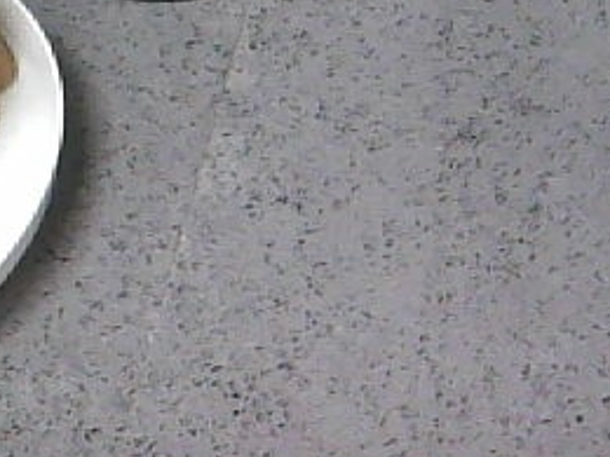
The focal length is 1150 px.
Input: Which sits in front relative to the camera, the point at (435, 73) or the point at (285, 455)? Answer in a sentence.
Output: Of the two, the point at (435, 73) and the point at (285, 455), the one nearest the camera is the point at (285, 455).
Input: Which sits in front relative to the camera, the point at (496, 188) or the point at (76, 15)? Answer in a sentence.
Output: Of the two, the point at (496, 188) and the point at (76, 15), the one nearest the camera is the point at (496, 188).
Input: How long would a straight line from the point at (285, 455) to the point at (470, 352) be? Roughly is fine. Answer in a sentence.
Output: As the crow flies, the point at (285, 455) to the point at (470, 352) is 6 cm.
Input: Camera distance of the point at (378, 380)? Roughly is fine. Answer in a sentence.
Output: The z-distance from the camera to the point at (378, 380) is 33 cm.
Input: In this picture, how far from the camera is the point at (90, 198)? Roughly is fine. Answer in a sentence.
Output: The distance from the camera to the point at (90, 198) is 37 cm.
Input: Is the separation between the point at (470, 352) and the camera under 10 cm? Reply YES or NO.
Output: NO
